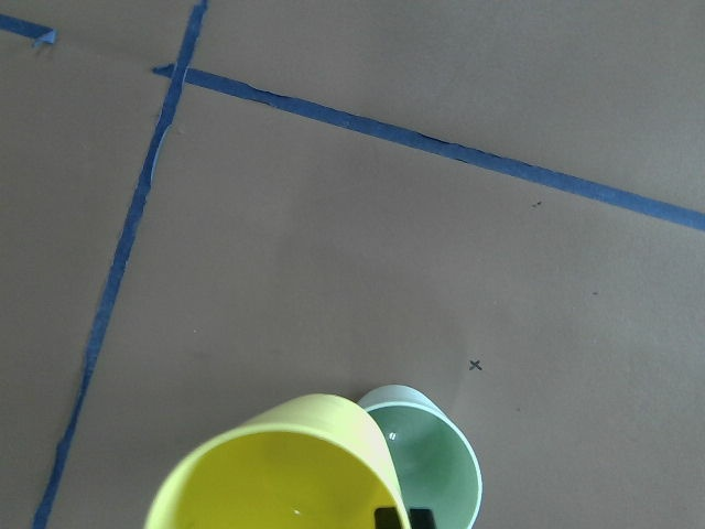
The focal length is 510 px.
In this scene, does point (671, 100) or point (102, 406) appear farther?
point (102, 406)

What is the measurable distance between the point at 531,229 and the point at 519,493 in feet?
0.533

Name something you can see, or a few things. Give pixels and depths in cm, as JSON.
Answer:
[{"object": "yellow cup", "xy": [277, 468], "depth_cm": 20.0}]

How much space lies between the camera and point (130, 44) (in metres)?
0.331

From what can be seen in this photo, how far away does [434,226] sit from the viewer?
0.318 metres

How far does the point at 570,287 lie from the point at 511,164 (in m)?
0.083

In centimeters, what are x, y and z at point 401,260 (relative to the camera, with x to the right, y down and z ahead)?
(3.0, -0.1, 31.9)

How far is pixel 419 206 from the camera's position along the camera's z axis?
1.045 ft

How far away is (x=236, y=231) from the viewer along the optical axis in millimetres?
326

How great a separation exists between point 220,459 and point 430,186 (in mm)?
202

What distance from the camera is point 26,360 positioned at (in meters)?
0.334

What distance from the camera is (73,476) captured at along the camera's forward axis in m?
0.331

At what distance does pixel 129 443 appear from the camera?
1.080 ft

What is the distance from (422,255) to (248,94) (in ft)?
0.496

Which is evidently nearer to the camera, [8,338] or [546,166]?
[546,166]

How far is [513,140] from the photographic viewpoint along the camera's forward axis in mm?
315

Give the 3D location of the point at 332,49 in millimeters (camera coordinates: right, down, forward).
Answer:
(-14, -135, 323)
